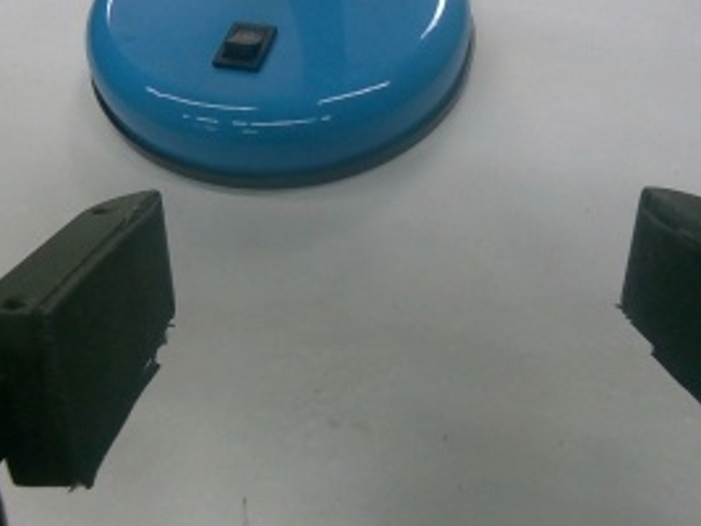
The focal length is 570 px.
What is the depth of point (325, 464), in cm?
13.6
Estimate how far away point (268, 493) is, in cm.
13.3
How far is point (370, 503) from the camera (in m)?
0.131
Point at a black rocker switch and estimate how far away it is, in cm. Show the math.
Location: (244, 45)
Endpoints: (225, 36), (265, 56)
Size in pixels = sqrt((265 - 225)^2 + (56 - 36)^2) = 45 px
Physical size: about 1.4 cm
Distance = focal length * physical size / size in pixels = 570 * 1.4 / 45 = 17.7 cm
